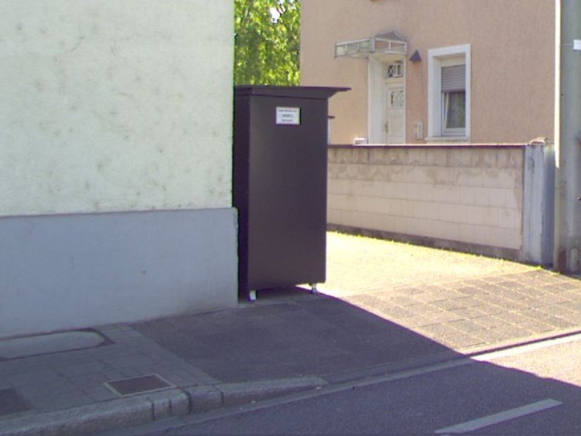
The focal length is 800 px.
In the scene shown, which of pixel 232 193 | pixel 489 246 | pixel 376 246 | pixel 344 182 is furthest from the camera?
pixel 344 182

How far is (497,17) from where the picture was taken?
14.7 m

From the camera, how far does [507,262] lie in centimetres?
958

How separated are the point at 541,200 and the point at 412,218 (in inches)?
103

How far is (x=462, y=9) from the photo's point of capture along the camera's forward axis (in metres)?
15.5

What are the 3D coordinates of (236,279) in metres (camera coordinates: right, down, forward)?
(-0.46, 0.53, 7.46)

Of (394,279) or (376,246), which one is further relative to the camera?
(376,246)

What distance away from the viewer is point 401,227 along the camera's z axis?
39.5 ft

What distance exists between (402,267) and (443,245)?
1.91 meters

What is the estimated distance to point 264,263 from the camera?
7678 millimetres

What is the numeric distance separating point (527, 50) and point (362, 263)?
259 inches

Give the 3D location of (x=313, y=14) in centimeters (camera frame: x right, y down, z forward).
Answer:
(60, -502, 2044)

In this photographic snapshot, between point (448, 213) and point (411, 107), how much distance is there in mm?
6452

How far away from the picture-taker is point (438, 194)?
443 inches

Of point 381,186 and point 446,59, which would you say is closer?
point 381,186

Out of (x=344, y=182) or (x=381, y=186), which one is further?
(x=344, y=182)

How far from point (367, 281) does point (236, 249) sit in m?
1.69

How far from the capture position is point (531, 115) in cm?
1409

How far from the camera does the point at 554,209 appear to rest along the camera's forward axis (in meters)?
9.57

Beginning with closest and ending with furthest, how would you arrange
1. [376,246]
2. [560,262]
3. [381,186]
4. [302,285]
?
[302,285]
[560,262]
[376,246]
[381,186]

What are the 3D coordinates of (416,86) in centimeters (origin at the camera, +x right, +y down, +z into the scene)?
(272, -274, 1699)

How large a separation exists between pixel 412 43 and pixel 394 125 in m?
2.08

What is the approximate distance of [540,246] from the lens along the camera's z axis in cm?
959
